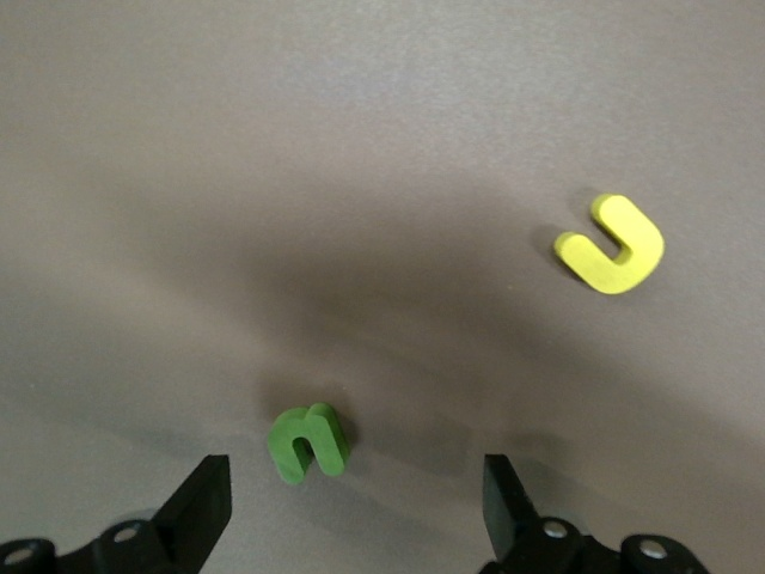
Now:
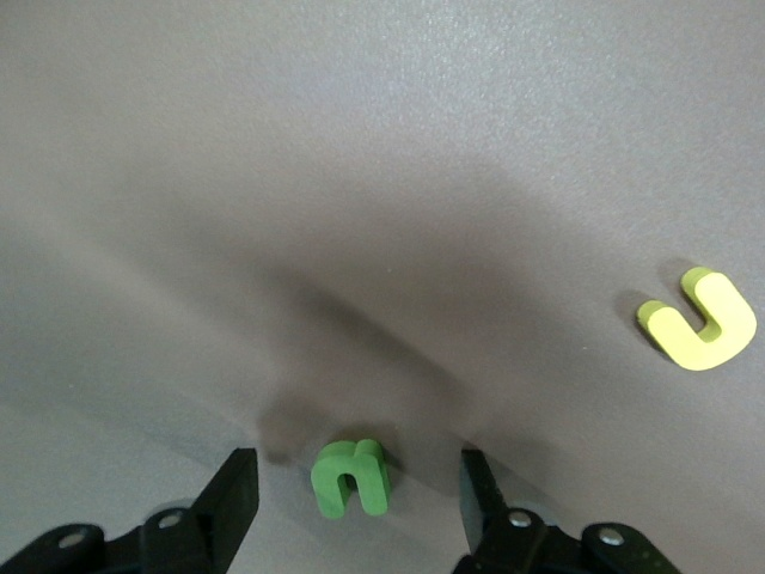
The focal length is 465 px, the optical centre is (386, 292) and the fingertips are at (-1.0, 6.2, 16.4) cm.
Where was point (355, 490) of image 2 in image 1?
[313, 455]
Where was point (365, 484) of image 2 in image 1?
[319, 447]
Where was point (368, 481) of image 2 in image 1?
[322, 443]
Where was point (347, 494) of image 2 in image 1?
[307, 460]
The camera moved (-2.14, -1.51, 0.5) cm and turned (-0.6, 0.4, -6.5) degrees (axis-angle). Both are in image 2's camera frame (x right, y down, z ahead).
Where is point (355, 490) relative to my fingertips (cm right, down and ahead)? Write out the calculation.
Same point in image 1: (313, 455)
Lens distortion: small
With the camera's turn undone = (313, 455) rotated by (0.6, -0.4, 6.5) degrees = (292, 440)
Shift in x = 292 - 355 = -63 px
Pixels from centre = 292 - 386 = -94 px
Depth = (focal length * move right - pixels from centre * move ahead) / shift = (465 * (-2.14) - (-94) * 0.5) / (-63) = (-995.1 - (-47)) / (-63) = -948.1 / (-63) = 15.0 cm
Right of the camera = (x - centre x) * depth / focal length = (355 - 386) * 15.0 / 465 = -1.0 cm
Down from the camera = (y - centre y) * depth / focal length = (490 - 292) * 15.0 / 465 = 6.4 cm
From the fingertips = (right, down, depth) - fingertips = (-1.0, 6.4, 15.0) - (-1.0, 6.2, 16.4) = (0.0, 0.2, -1.4) cm
Between the fingers? yes
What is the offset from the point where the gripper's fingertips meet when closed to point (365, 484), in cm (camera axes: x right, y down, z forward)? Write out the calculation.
Same point in image 1: (319, 447)
Lens distortion: small
With the camera's turn undone = (319, 447) rotated by (0.6, -0.4, 6.5) degrees = (299, 433)
Shift in x = 299 - 365 = -66 px
Pixels from centre = 299 - 386 = -87 px
Depth = (focal length * move right - pixels from centre * move ahead) / shift = (465 * (-2.14) - (-87) * 0.5) / (-66) = (-995.1 - (-43.5)) / (-66) = -951.6 / (-66) = 14.4 cm
Right of the camera = (x - centre x) * depth / focal length = (365 - 386) * 14.4 / 465 = -0.7 cm
Down from the camera = (y - centre y) * depth / focal length = (484 - 292) * 14.4 / 465 = 5.9 cm
From the fingertips = (right, down, depth) - fingertips = (-0.7, 5.9, 14.4) - (-1.0, 6.2, 16.4) = (0.3, -0.3, -2.0) cm
Between the fingers? yes
